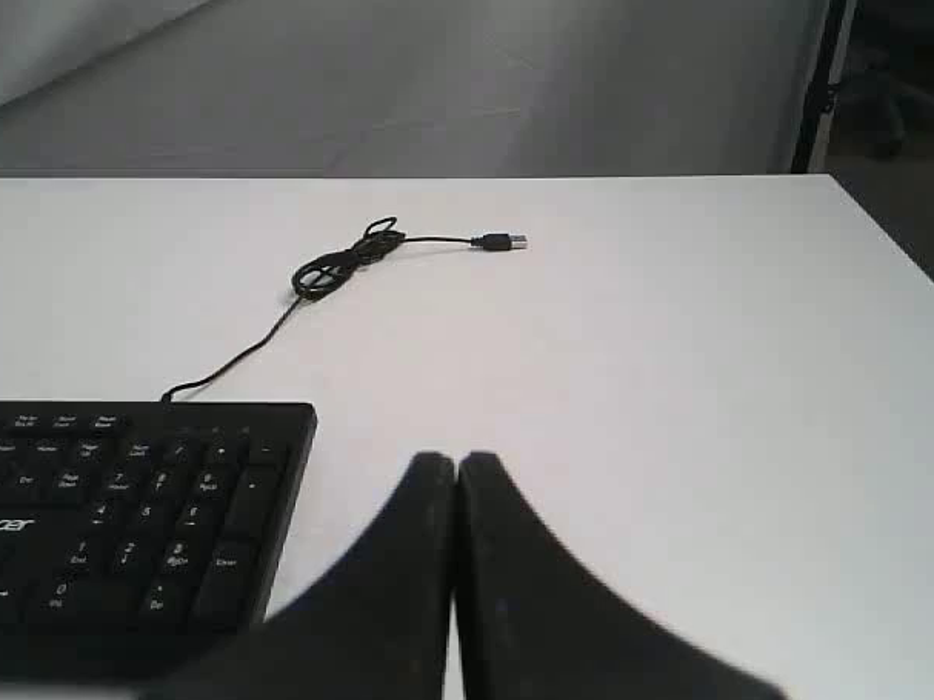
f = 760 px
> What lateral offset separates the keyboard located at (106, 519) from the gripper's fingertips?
Left by 13.5 centimetres.
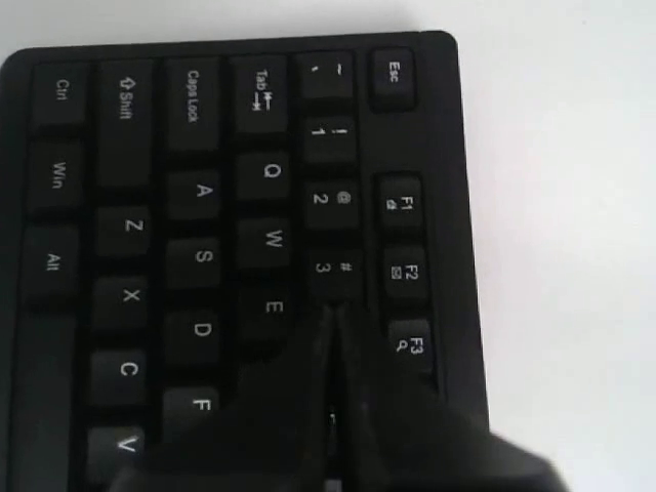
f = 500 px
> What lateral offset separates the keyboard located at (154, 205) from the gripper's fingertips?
Left by 4.9 centimetres.
